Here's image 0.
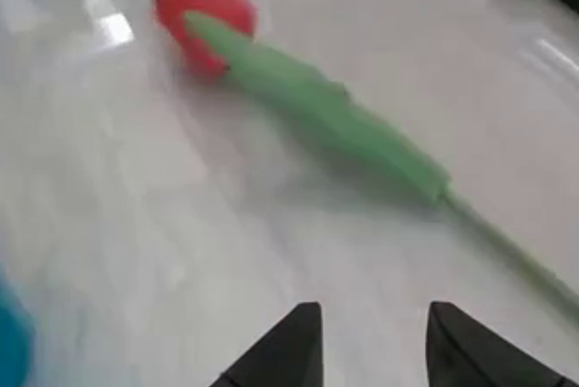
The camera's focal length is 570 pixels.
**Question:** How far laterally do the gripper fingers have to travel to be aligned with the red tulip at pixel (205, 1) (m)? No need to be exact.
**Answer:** left by 0.06

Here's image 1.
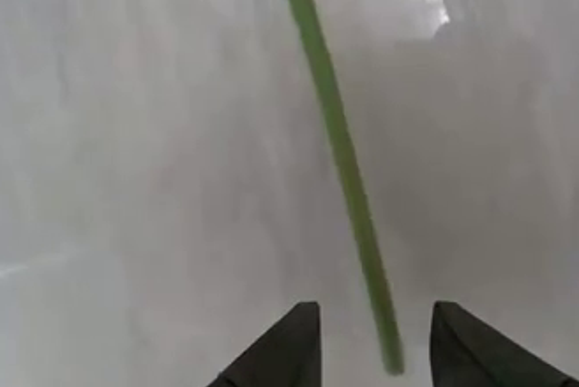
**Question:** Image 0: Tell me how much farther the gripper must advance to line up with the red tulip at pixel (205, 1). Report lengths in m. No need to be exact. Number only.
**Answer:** 0.16

